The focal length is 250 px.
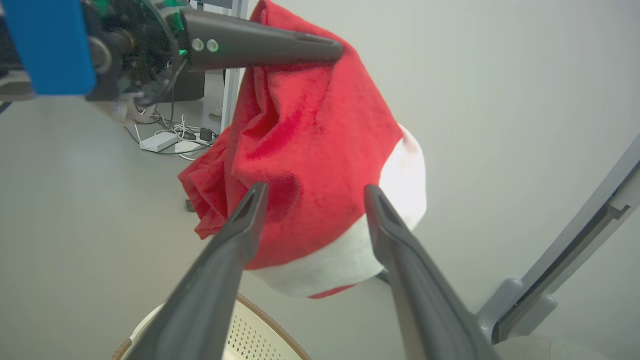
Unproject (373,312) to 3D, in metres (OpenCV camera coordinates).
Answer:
(0.160, 0.384, 0.691)

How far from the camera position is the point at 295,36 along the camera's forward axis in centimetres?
11.7

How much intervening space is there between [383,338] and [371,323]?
46 millimetres

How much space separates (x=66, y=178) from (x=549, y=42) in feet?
4.700

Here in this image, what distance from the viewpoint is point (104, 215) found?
29.38 inches

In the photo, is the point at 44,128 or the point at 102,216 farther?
the point at 44,128

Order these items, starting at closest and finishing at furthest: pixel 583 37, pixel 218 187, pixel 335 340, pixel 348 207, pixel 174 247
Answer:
pixel 348 207 → pixel 218 187 → pixel 583 37 → pixel 335 340 → pixel 174 247

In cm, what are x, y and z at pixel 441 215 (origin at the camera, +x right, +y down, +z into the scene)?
(32.1, 9.8, 63.0)

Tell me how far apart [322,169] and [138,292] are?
0.689 metres

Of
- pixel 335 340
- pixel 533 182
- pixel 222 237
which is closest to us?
pixel 222 237

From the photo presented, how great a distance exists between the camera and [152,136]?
1240mm

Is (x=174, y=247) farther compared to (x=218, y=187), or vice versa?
(x=174, y=247)

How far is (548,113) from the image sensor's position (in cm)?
46.8

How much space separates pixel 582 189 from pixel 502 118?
0.216 metres

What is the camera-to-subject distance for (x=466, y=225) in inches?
23.92

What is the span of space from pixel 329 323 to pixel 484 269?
0.423 metres

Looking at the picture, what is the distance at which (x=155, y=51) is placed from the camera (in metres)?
0.090

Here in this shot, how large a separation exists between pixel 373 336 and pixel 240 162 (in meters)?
0.683

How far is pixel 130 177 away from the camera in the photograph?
0.941m

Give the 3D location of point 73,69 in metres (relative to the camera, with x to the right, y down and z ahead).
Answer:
(-0.071, -0.031, 0.067)

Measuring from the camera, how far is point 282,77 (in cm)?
12.3

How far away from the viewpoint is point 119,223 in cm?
73.4

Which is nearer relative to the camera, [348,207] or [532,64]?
[348,207]
